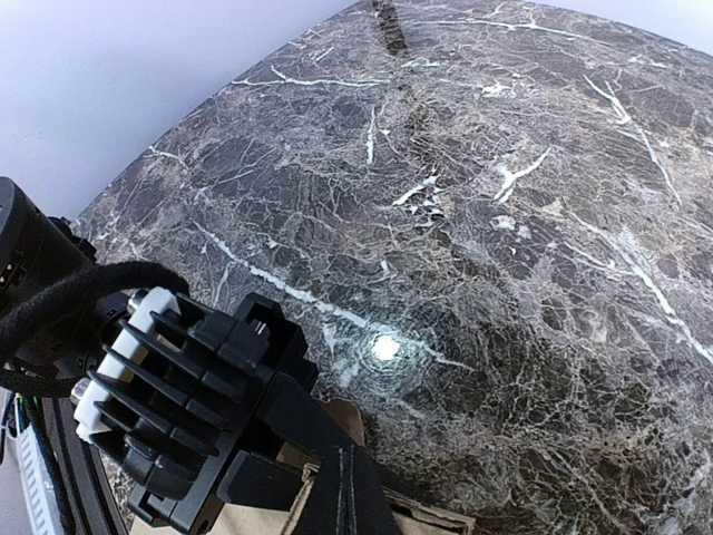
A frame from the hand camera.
**Could you estimate how far the surface at (251, 52) is from the camera? Measure in cm.**
54.4 centimeters

**The surface at (510, 398) and the surface at (337, 227): distance? Measure in cm.**
16.5 centimeters

**Tell me the distance between the camera and the surface at (120, 198). Measure in cm.**
44.3 centimeters

**I'd like the distance from the camera to the surface at (467, 507). Measure in cm.**
14.9 centimeters

**Does the camera see the surface at (510, 398) from a shorter distance than the surface at (347, 126)? Yes or no?**
yes

**Looking at this photo, what's the depth of the surface at (337, 227)? Measure in cm.**
27.4 centimeters

